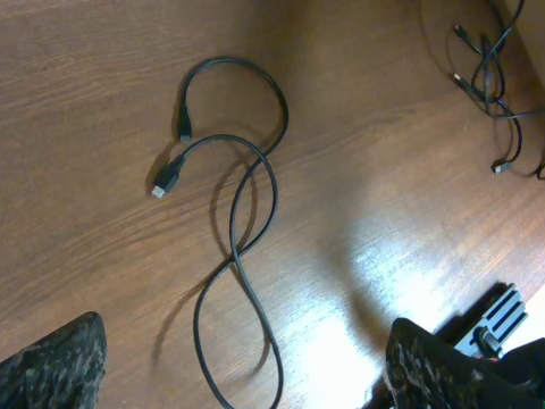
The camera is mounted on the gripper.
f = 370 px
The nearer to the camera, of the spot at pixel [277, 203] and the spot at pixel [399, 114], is the spot at pixel [277, 203].
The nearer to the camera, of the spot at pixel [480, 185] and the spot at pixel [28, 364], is the spot at pixel [28, 364].
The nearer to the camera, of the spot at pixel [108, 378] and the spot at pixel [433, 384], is the spot at pixel [433, 384].
